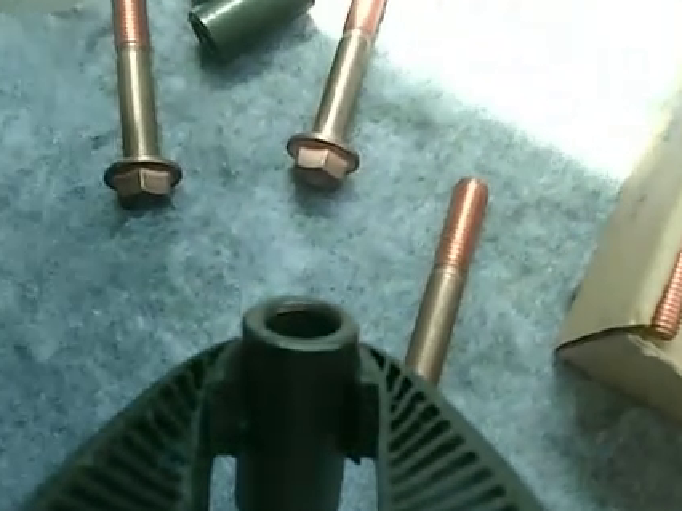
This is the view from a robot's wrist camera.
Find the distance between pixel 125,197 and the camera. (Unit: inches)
7.8 in

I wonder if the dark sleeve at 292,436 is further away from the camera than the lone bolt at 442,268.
no

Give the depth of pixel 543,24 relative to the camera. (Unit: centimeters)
21.9 cm

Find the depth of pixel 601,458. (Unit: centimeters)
18.8 cm

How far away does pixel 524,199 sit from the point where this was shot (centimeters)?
20.5 cm

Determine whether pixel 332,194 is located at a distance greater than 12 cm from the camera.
yes

